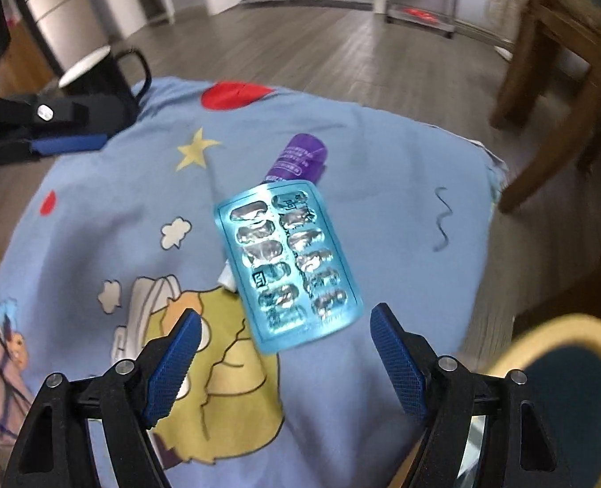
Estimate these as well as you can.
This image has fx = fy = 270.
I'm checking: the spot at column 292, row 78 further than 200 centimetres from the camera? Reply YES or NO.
NO
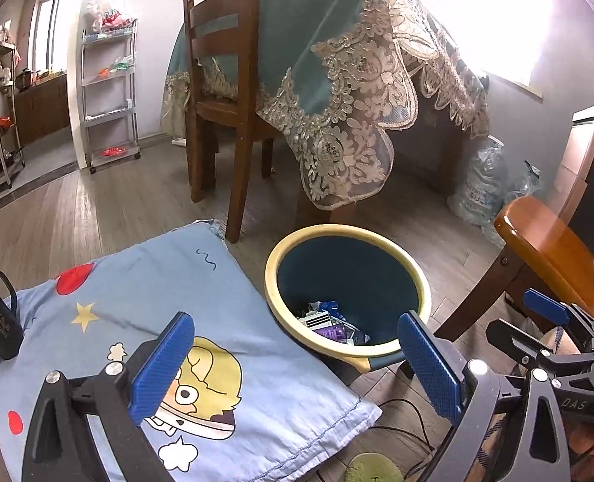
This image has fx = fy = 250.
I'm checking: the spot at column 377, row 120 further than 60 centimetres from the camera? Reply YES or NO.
NO
